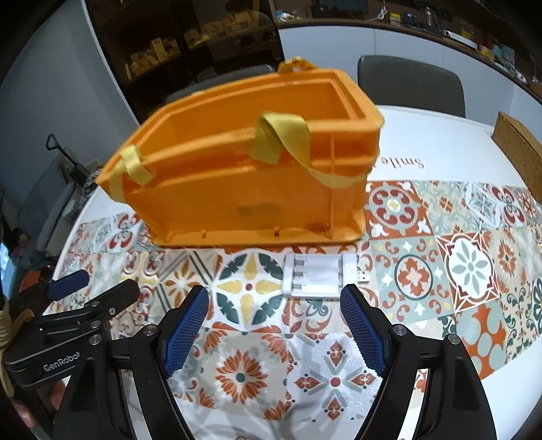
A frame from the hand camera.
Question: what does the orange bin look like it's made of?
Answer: it looks like it's made of plastic.

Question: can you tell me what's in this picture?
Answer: an orange bin with yellowish strips on it sits on a table with a colorful tile-style pattern, near a small white rectangular object, with black gripper fingers in the foreground.

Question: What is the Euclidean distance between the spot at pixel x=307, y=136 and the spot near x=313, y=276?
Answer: roughly 0.140 m

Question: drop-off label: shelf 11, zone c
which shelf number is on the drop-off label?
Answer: shelf 11

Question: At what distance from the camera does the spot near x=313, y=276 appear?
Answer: roughly 0.209 m

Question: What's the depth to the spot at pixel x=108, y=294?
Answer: roughly 0.104 m

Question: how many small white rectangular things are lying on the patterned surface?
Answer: just one

